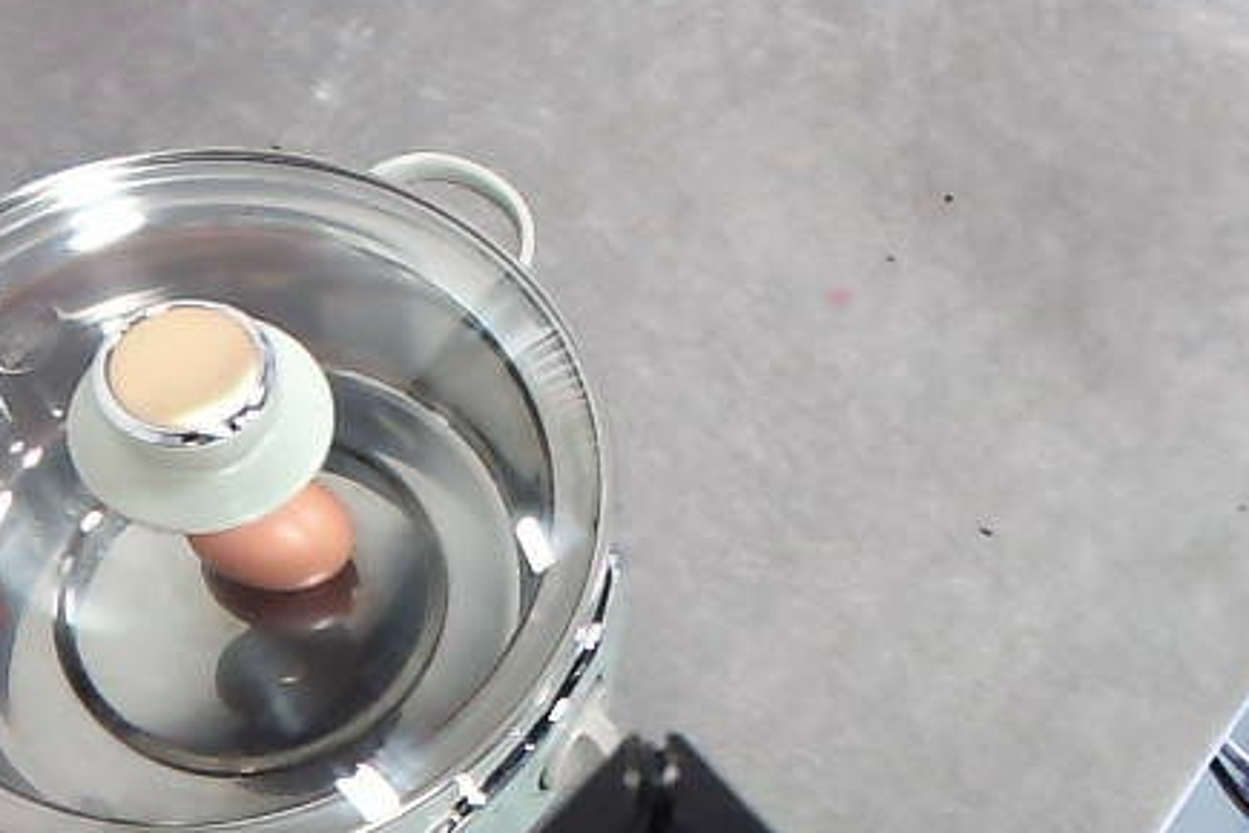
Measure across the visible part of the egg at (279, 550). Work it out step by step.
Real span ≈ 4.6 cm
Edges: (220, 576), (352, 520)
Apparent span = √((352 − 220)² + (576 − 520)²) = 143 px
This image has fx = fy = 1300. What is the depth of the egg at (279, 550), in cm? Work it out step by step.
Depth = focal length × real span ÷ apparent span = 1300 × 4.6 ÷ 143 = 41.8 cm
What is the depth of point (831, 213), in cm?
64.2
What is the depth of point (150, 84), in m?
0.619
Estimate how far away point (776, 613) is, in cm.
54.6
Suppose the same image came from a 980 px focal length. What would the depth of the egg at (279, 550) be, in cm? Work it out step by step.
Depth = focal length × real span ÷ apparent span = 980 × 4.6 ÷ 143 = 31.5 cm
